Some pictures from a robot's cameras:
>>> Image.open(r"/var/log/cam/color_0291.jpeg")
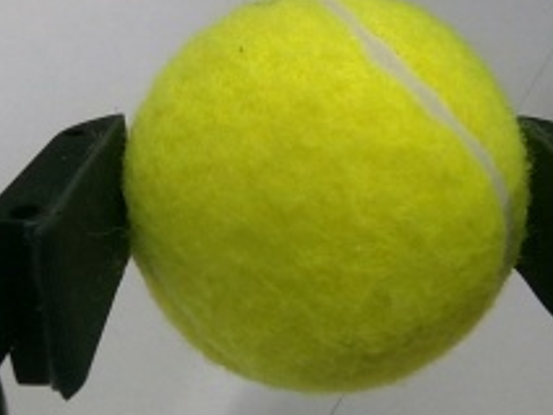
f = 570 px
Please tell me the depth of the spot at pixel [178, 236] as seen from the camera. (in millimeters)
71 mm
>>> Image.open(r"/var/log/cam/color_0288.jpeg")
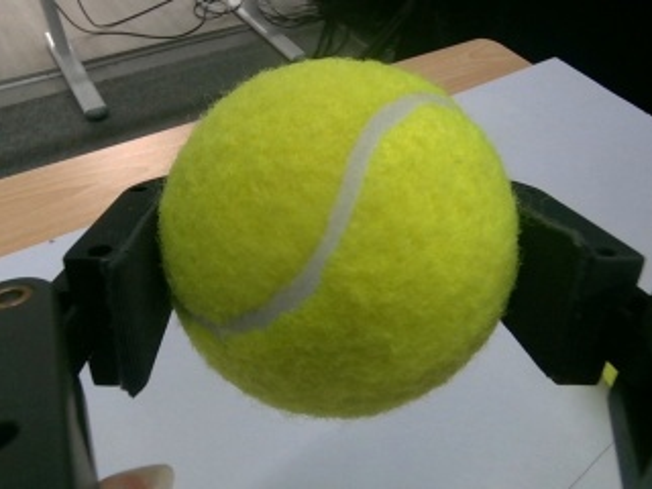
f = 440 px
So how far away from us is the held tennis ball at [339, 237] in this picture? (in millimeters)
55 mm
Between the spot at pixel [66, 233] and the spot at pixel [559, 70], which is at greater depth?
the spot at pixel [559, 70]
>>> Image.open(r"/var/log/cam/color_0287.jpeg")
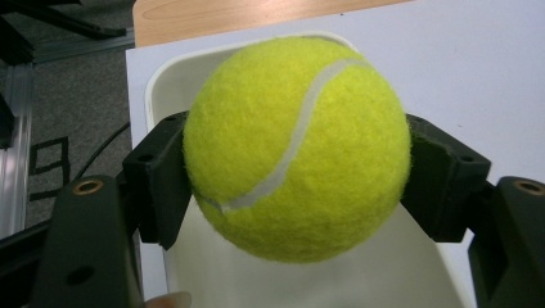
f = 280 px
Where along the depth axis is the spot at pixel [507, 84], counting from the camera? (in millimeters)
238 mm
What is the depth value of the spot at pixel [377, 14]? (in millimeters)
268 mm
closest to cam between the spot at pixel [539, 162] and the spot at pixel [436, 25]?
the spot at pixel [539, 162]
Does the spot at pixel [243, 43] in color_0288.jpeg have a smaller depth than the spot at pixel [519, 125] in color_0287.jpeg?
no
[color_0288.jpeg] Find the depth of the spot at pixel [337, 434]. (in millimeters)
245 mm
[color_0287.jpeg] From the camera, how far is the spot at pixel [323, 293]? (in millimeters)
177 mm
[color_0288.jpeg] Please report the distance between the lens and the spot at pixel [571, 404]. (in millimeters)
280 mm
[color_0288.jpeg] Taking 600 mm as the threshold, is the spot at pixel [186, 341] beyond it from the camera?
no
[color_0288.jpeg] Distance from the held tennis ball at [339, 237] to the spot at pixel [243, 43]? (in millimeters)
1993 mm
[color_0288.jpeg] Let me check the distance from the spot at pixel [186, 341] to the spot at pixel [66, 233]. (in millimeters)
145 mm
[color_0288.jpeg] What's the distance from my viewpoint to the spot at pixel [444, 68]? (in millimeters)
564 mm
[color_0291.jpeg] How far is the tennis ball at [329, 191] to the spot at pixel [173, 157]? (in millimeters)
21 mm
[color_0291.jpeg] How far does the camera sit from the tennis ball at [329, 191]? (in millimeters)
62 mm
